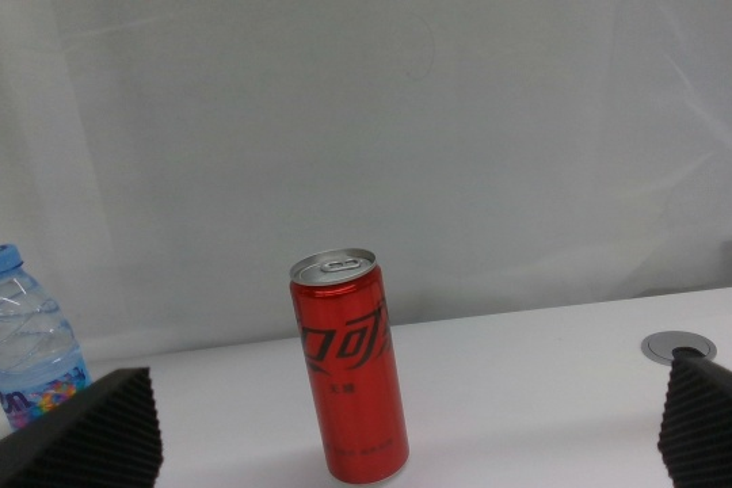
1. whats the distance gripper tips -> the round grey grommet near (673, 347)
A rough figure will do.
approx 45 centimetres
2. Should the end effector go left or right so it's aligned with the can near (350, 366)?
Should be left.
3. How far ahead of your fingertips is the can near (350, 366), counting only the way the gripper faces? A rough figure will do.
Close to 21 centimetres.
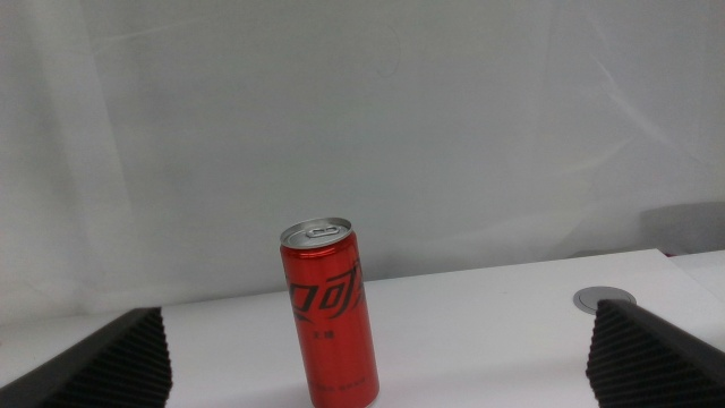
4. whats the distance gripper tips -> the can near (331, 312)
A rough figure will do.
approx 25 centimetres
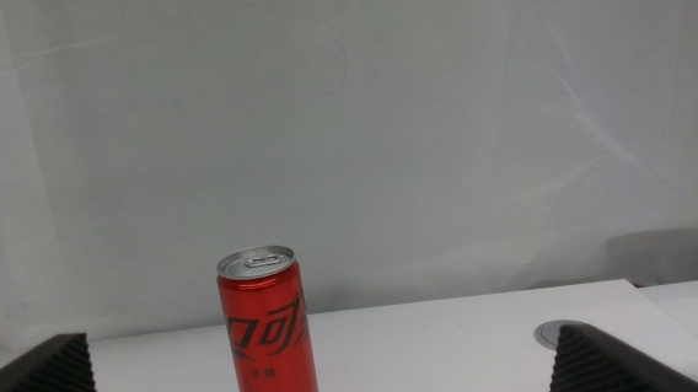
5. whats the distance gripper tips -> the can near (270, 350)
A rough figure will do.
approx 25 centimetres
